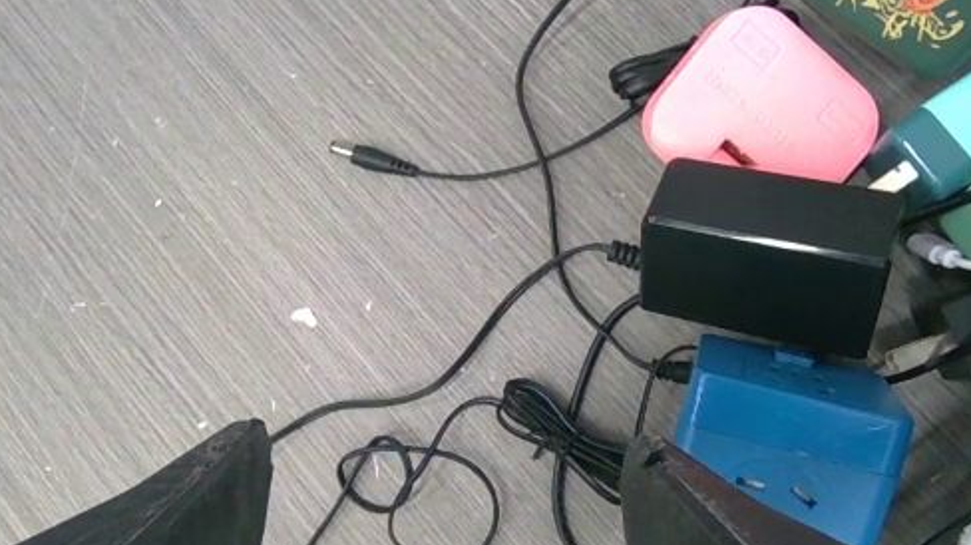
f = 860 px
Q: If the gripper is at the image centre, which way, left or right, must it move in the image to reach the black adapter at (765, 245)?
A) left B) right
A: B)
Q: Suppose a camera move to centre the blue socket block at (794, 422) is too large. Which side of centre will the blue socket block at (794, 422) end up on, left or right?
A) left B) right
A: A)
